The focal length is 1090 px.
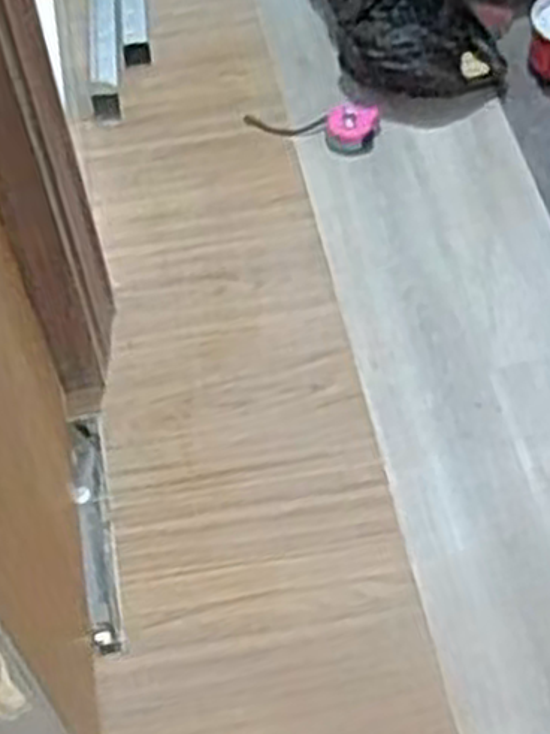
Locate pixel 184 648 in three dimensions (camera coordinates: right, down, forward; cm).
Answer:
(-9.3, 28.8, 110.3)

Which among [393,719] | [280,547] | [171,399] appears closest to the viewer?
[393,719]

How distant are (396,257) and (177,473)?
40.9 cm

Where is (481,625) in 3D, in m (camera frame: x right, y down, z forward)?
(0.214, 0.267, 1.106)

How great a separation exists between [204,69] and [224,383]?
55.4 centimetres

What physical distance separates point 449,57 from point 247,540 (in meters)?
0.821

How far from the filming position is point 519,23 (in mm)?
1640

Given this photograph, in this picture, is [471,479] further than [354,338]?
No

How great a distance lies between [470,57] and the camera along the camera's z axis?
1.618 m

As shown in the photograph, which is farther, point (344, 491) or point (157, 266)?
point (157, 266)

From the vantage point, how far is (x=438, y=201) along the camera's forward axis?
146.1 cm

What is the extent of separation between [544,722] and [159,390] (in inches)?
22.54

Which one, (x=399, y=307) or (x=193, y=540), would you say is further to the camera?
(x=399, y=307)

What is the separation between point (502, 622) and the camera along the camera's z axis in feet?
3.633

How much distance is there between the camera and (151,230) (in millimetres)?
1455

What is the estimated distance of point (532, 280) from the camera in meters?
1.365

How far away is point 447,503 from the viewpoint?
3.907 feet

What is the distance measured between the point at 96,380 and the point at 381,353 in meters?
0.343

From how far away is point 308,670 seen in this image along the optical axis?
3.556 ft

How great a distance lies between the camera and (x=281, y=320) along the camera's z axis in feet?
4.458

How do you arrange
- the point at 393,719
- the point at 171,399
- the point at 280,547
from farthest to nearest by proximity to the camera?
the point at 171,399 → the point at 280,547 → the point at 393,719

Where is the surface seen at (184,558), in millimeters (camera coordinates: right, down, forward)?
(-98, 208, 1173)

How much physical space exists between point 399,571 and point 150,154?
720 mm
